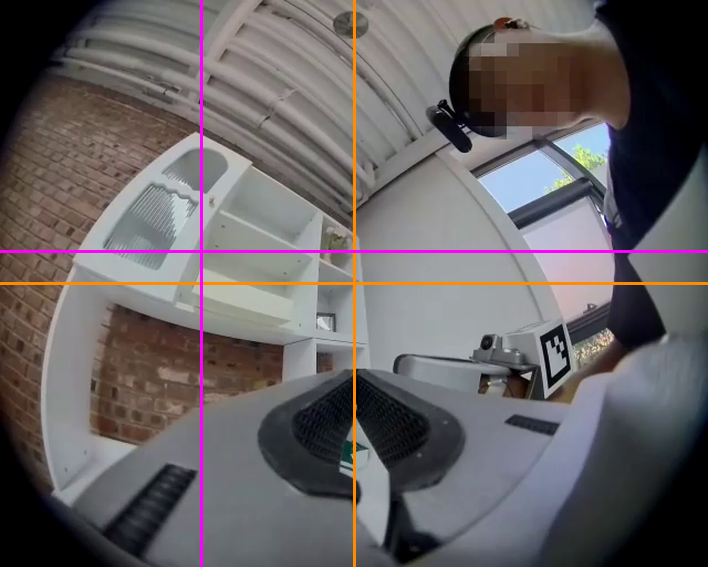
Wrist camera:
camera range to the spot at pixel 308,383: 0.09 metres
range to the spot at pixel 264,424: 0.04 metres
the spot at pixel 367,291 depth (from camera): 1.29 metres
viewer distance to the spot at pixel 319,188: 1.43 metres
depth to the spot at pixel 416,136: 1.29 metres
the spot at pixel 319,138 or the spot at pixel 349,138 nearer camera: the spot at pixel 319,138
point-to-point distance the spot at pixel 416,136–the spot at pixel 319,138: 1.01 metres
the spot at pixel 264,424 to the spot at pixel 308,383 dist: 0.04 metres
